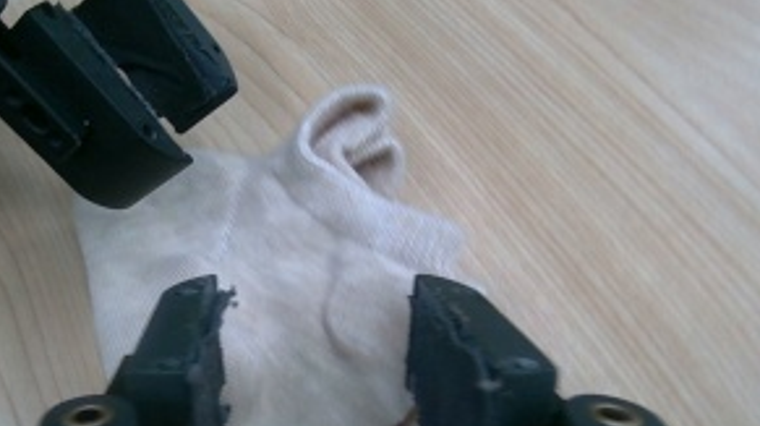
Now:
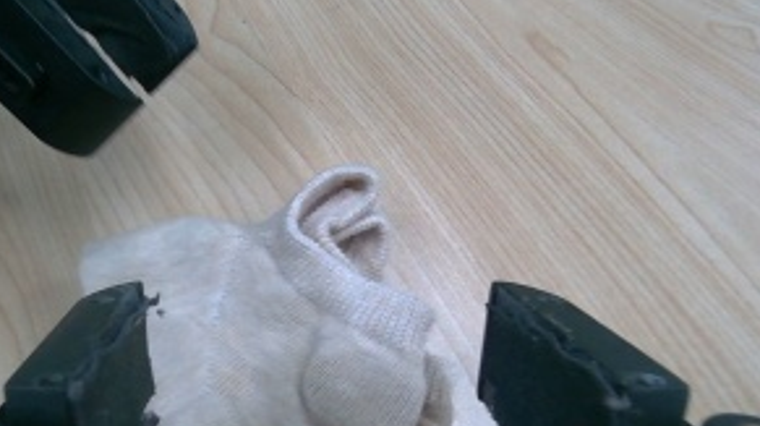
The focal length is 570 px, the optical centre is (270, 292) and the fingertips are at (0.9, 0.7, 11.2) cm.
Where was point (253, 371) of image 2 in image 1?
[269, 303]
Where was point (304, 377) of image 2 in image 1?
[327, 306]
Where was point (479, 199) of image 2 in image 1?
[485, 130]
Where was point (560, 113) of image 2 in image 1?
[562, 43]
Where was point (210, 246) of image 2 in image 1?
[213, 179]
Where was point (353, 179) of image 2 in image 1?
[363, 100]
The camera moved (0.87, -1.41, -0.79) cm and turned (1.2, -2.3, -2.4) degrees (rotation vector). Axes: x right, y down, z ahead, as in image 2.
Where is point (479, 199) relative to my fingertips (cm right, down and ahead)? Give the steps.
In image 1: (485, 130)
Lens distortion: small
Without the rotation = (485, 130) rotated by (-1.2, 2.3, 2.4) degrees = (517, 150)
Shift in y = 150 - 199 = -49 px
Pixels from centre = 150 - 292 = -142 px
Depth = (focal length · move down - pixels from centre · move ahead) / shift = (570 · (-1.41) - (-142) · (-0.79)) / (-49) = (-803.7 - 112.18) / (-49) = -915.88 / (-49) = 18.7 cm
Right of the camera = (x - centre x) · depth / focal length = (479 - 270) · 18.7 / 570 = 6.9 cm
Down from the camera = (y - centre y) · depth / focal length = (199 - 292) · 18.7 / 570 = -3.1 cm
From the fingertips = (right, down, depth) - fingertips = (6.9, -3.1, 18.7) - (0.9, 0.7, 11.2) = (6.0, -3.8, 7.5) cm
Would closing now pinch that exact spot? no
